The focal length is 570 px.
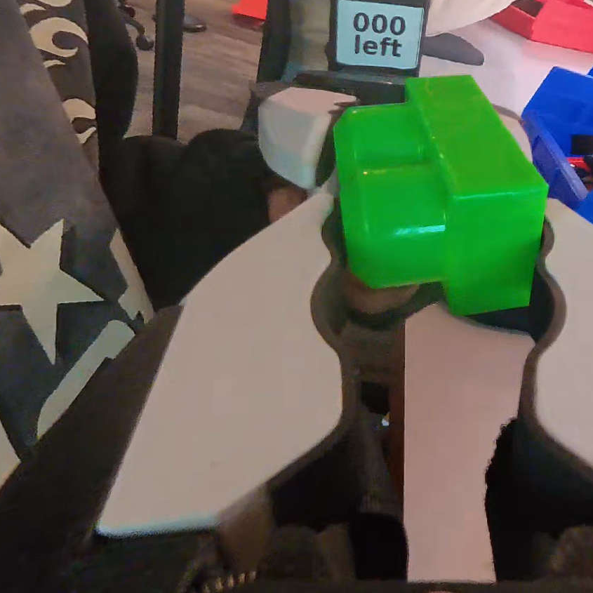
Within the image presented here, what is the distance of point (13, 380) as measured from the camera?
22.4 cm

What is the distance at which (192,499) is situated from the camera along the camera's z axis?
0.07m

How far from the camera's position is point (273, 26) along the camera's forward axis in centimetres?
104.1

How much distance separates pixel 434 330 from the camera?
13.50 inches

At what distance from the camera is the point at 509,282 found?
0.11 metres

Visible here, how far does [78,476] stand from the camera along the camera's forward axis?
7.8cm

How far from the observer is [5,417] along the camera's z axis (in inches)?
8.64
